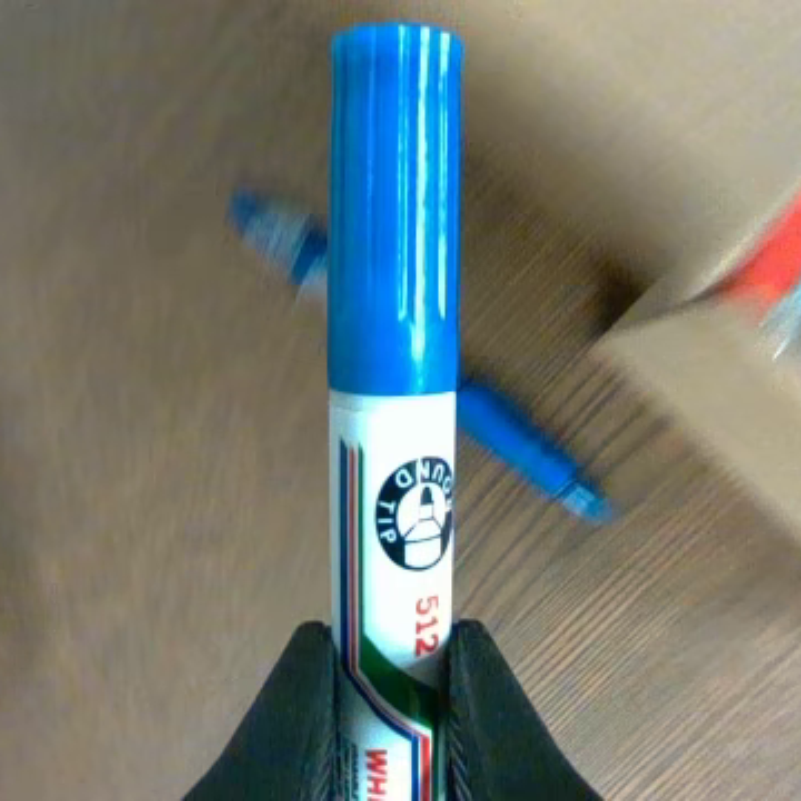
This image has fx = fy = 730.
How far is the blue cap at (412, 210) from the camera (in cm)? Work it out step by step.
Physical span: about 1.4 cm
Endpoints: (332, 209), (457, 211)
Apparent span = sqrt((457 - 332)^2 + (211 - 209)^2) = 125 px
Depth = focal length * physical span / apparent span = 730 * 1.4 / 125 = 8.2 cm
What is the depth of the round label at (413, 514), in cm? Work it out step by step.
Physical span: about 1.2 cm
Endpoints: (413, 461), (413, 568)
Apparent span = 568 - 461 = 107 px
Depth = focal length * physical span / apparent span = 730 * 1.2 / 107 = 8.2 cm
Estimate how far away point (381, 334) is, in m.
0.078
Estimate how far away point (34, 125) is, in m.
0.230
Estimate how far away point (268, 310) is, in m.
0.225
